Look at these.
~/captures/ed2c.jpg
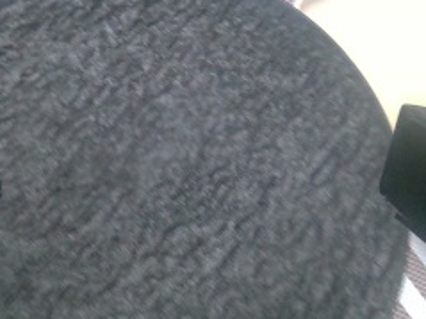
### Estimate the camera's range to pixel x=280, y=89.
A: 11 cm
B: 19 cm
B: 19 cm

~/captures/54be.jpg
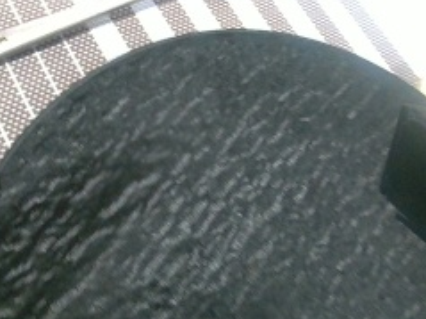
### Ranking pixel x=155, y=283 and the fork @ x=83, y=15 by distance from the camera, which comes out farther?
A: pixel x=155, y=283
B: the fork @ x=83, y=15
B: the fork @ x=83, y=15

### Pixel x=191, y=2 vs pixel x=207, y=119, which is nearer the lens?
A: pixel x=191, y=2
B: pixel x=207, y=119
B: pixel x=207, y=119

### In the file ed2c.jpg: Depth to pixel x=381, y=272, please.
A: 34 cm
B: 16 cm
B: 16 cm

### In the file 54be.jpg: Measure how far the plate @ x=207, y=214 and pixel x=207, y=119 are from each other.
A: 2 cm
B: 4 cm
B: 4 cm

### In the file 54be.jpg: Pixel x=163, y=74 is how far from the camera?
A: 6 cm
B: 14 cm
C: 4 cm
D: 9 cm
B: 14 cm

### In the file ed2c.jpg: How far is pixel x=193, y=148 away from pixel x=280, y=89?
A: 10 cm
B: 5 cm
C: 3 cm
B: 5 cm

